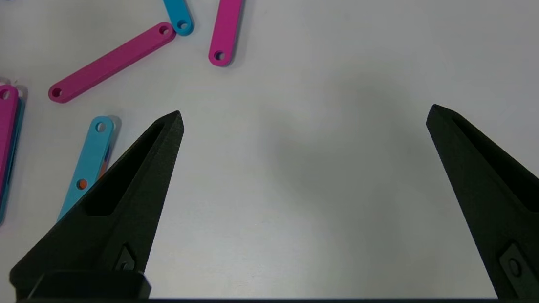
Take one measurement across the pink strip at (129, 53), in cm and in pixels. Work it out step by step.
Actual size ~ 12.6 cm
Edges: (50, 99), (172, 28)
Size in pixels = sqrt((172 - 50)**2 + (99 - 28)**2) = 141 px
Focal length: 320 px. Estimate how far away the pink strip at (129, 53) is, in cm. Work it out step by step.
Depth = focal length * actual size / size in pixels = 320 * 12.6 / 141 = 28.6 cm
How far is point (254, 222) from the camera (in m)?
0.261
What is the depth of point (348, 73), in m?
0.285
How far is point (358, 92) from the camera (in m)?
0.281
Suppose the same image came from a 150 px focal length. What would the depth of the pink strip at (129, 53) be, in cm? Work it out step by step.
Depth = focal length * actual size / size in pixels = 150 * 12.6 / 141 = 13.4 cm
